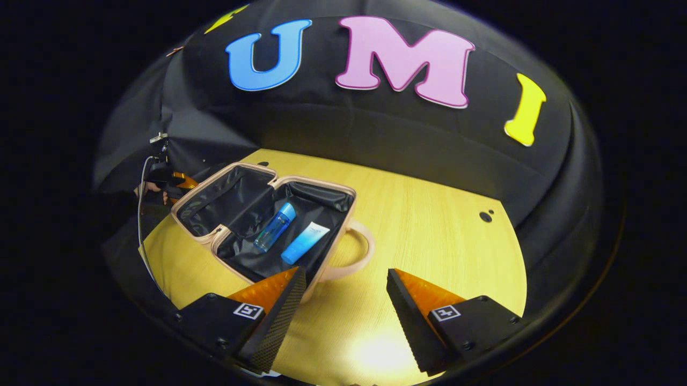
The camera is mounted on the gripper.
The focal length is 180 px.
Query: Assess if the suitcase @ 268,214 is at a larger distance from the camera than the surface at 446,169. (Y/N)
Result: N
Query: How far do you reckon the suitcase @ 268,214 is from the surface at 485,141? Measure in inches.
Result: 26.8
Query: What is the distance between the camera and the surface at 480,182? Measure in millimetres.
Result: 501
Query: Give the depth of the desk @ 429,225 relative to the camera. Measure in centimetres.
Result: 42.8
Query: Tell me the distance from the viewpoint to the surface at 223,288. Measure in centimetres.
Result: 24.9
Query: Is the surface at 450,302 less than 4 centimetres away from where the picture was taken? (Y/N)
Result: N
